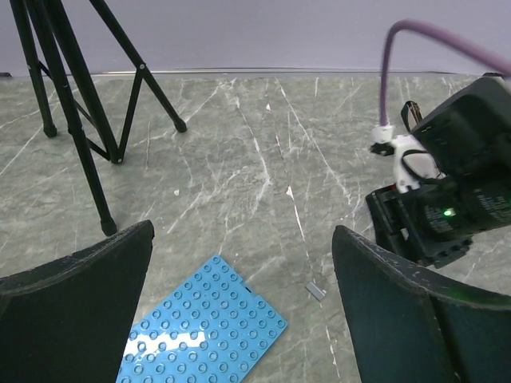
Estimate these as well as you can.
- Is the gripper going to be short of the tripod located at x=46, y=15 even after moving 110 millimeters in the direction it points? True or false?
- True
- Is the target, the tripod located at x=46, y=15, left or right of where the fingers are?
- Left
